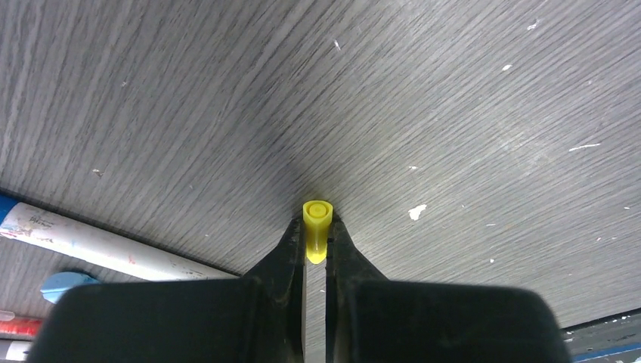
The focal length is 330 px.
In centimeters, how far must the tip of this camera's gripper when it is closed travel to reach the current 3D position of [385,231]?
3.3

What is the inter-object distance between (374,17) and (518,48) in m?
0.04

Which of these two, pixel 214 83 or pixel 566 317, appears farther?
pixel 566 317

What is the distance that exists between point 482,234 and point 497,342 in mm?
139

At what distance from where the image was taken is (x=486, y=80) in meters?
0.10

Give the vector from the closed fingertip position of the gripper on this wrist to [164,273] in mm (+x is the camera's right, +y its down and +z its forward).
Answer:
(-73, 25, 7)

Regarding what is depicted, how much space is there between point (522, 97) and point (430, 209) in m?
0.06

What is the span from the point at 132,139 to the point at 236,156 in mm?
36

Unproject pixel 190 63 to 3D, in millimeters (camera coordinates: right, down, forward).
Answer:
(-37, -34, 94)

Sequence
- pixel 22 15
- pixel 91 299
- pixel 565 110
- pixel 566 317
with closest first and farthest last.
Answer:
pixel 91 299 → pixel 22 15 → pixel 565 110 → pixel 566 317

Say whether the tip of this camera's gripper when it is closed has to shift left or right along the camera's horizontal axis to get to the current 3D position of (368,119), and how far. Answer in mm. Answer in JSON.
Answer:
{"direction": "right", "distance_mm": 18}

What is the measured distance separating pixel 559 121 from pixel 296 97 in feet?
0.29

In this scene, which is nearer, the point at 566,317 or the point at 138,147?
the point at 138,147

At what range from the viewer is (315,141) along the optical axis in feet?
0.38

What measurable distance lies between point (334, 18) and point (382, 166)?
57 mm

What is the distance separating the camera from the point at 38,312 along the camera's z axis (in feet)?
0.71

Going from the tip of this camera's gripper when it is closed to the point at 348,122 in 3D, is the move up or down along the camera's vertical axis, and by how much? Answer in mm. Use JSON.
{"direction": "up", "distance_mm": 38}

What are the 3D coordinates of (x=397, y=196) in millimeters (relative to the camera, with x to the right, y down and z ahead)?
(32, 5, 135)

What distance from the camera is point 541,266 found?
17.7cm

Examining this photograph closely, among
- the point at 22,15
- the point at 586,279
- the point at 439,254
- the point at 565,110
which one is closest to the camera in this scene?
the point at 22,15

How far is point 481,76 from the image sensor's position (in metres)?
0.10

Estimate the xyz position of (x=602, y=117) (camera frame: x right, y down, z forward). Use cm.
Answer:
(9.4, -2.2, 10.8)

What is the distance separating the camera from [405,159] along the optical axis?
0.397 ft

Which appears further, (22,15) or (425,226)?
(425,226)

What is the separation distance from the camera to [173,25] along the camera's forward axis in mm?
86

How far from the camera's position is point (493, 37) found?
0.291 ft

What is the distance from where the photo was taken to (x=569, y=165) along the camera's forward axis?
0.12 m
